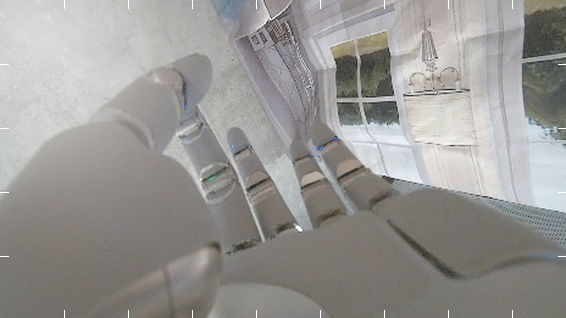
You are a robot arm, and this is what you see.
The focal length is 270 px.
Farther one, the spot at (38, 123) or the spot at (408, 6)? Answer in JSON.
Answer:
{"answer": "spot at (38, 123)"}
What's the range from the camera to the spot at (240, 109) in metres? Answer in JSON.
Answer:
{"answer_m": 1.032}
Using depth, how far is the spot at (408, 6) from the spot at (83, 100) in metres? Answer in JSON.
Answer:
{"answer_m": 0.788}
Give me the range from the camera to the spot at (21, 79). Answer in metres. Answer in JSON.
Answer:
{"answer_m": 0.584}
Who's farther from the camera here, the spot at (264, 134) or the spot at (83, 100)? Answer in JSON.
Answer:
{"answer": "spot at (264, 134)"}
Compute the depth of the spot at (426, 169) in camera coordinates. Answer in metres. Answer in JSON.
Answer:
{"answer_m": 0.673}
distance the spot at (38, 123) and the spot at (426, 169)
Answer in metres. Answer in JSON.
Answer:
{"answer_m": 0.956}
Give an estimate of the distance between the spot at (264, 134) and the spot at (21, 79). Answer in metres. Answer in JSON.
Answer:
{"answer_m": 0.785}
